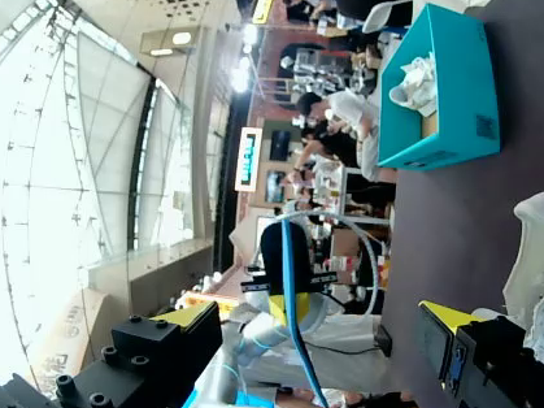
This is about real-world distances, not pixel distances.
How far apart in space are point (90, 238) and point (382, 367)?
18.060 ft

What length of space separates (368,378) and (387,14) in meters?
2.205

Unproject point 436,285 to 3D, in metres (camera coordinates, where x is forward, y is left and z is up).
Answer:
(0.562, -0.398, -0.203)

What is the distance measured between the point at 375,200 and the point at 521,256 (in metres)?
2.621

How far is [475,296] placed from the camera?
393 mm

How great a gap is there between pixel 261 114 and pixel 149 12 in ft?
13.131

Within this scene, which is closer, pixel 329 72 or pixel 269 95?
pixel 329 72

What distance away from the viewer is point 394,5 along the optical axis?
1390 millimetres

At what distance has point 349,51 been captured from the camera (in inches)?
159.94

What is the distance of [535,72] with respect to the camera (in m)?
0.236

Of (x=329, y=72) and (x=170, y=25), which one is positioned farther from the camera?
(x=170, y=25)

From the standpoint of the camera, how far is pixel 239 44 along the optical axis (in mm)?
5903

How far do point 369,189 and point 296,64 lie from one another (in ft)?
9.719

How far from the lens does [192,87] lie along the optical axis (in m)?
5.995

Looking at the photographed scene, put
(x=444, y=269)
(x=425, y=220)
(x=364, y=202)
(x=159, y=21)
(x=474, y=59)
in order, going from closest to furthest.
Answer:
1. (x=474, y=59)
2. (x=444, y=269)
3. (x=425, y=220)
4. (x=364, y=202)
5. (x=159, y=21)

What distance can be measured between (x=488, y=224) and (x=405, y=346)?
0.497m

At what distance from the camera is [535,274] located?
20.9 centimetres

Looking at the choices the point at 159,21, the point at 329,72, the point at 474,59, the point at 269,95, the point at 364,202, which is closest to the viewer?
the point at 474,59

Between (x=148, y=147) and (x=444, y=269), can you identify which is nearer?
(x=444, y=269)

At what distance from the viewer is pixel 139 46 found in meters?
5.009

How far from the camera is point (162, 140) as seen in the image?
20.451 feet

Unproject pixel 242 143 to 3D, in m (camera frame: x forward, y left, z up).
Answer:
(7.065, 0.810, 1.575)

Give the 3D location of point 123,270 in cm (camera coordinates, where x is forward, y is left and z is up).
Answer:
(517.0, 324.6, -139.2)
